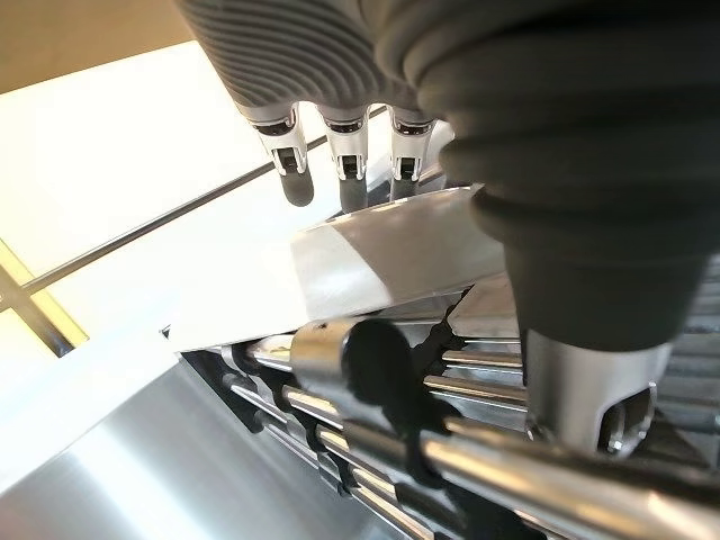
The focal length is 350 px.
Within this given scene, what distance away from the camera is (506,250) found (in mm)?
63

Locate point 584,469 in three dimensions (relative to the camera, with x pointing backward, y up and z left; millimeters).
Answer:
(-55, -28, -33)

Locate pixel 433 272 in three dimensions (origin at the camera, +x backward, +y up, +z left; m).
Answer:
(-0.112, 0.005, -0.021)

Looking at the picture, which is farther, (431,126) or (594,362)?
(431,126)

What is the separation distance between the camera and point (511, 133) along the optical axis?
5.3 cm

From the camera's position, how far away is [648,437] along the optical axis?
0.088 m

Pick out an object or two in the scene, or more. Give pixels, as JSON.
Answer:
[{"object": "plate", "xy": [383, 253]}]

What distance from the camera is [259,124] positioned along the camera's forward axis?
116mm

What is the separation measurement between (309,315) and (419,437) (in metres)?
0.058

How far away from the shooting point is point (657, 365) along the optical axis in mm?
61

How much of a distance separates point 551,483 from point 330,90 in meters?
0.094

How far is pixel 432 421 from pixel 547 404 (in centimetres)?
2.4

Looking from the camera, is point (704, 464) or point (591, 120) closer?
point (591, 120)

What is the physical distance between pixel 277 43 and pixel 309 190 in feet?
0.295

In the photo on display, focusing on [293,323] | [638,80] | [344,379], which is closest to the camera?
[638,80]

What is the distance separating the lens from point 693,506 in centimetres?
4.4

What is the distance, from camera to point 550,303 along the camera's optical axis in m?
0.061

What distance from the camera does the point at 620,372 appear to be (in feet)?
0.199
